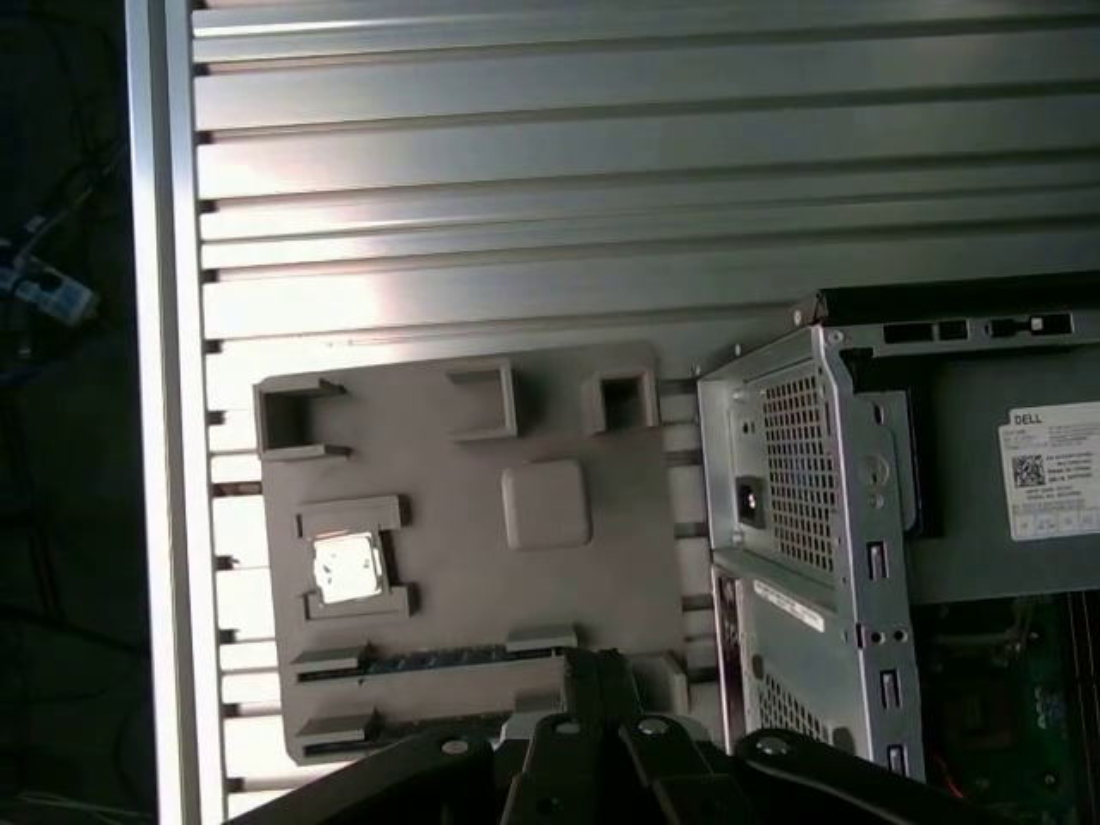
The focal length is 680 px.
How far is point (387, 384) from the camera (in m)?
0.368
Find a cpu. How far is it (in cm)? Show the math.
Pixel: (346, 568)
Endpoints: (313, 572), (384, 562)
Span in the image = √((384 − 313)² + (572 − 562)²) = 72 px
Actual span ≈ 3.7 cm
Distance = focal length × actual span / span in the image = 680 × 3.7 / 72 = 34.9 cm
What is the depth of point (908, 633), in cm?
20.1
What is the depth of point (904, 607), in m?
0.202
